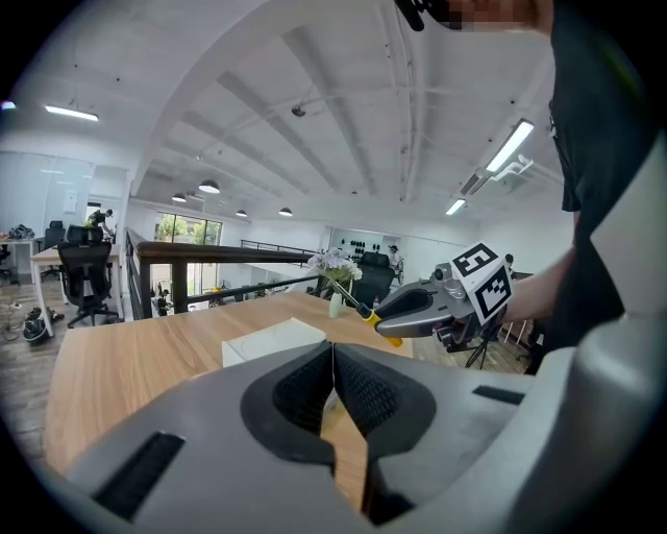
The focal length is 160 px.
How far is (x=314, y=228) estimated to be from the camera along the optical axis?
592.5 cm

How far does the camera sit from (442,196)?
13.212ft

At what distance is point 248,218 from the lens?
6.436 m

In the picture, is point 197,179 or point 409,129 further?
point 197,179

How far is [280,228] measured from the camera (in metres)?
6.197

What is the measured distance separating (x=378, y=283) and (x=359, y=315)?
41.83 inches

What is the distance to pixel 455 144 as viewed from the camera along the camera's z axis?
2023 millimetres

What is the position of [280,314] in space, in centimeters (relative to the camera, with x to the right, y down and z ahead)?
(-24.1, 22.3, 69.8)

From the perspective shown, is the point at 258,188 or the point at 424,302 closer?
the point at 424,302

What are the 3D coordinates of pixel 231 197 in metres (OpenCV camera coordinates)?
(-4.232, -2.911, 5.660)

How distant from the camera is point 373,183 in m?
4.600

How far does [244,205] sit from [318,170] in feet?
13.224

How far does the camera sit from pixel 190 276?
3.942 metres

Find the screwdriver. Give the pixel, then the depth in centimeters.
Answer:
(375,319), 21.7 centimeters

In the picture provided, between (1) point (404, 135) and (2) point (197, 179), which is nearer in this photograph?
(1) point (404, 135)

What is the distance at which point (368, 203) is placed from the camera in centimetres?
551.6

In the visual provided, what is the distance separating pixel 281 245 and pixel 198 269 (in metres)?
3.155

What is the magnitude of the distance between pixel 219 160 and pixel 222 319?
5286mm
